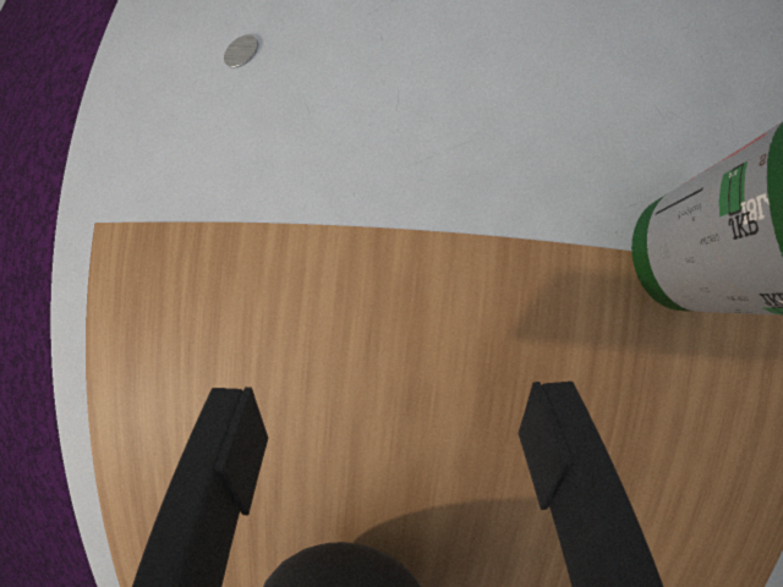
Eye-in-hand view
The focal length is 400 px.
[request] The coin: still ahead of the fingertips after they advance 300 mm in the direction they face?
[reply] no
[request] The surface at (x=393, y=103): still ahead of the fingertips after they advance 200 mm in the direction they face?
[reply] no
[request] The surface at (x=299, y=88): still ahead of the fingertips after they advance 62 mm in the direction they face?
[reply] yes
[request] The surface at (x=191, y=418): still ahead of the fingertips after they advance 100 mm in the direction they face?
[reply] no
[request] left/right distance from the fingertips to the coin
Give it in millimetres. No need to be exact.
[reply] left by 75
